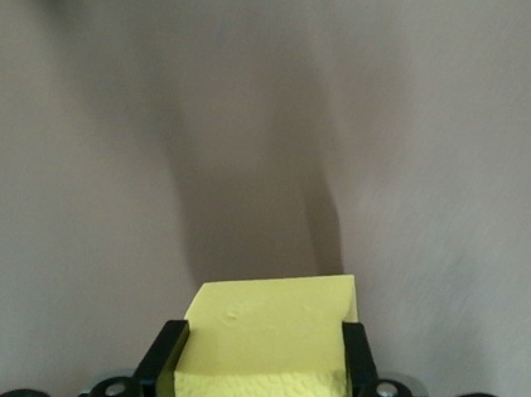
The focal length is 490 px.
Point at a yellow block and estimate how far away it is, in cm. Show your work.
Position in the image: (260, 373)
Endpoints: (175, 376), (344, 376)
Apparent span = 344 - 175 = 169 px
Physical span ≈ 4.6 cm
Distance = focal length * physical span / apparent span = 490 * 4.6 / 169 = 13.3 cm
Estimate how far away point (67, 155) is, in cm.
22.1
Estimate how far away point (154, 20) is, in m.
0.200
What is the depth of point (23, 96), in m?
0.216
